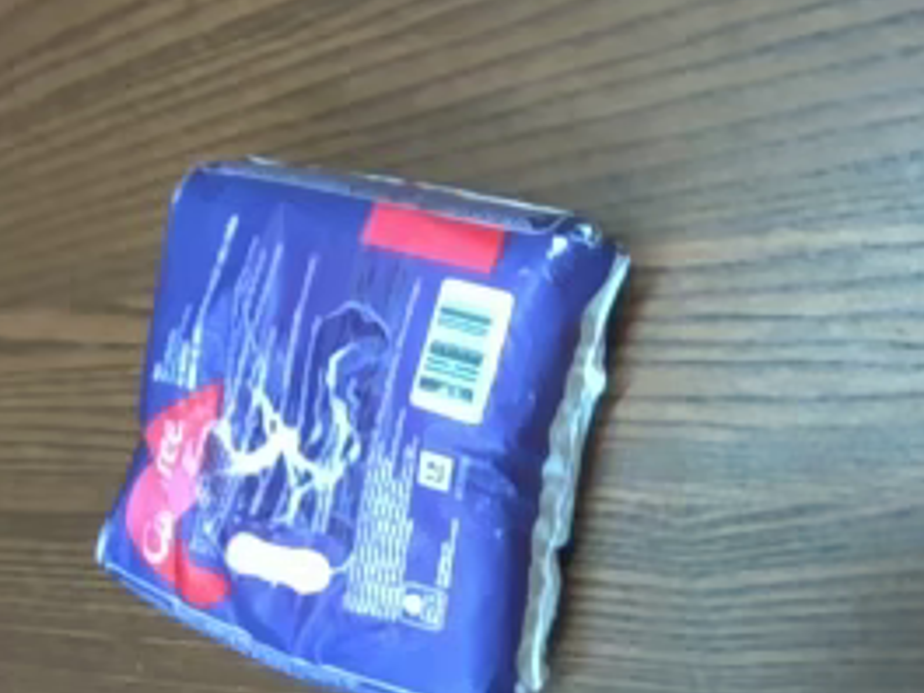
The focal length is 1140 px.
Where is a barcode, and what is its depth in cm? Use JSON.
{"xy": [474, 309], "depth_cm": 28.2}
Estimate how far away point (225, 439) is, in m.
0.303
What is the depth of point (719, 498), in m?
0.310
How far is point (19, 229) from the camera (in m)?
0.420
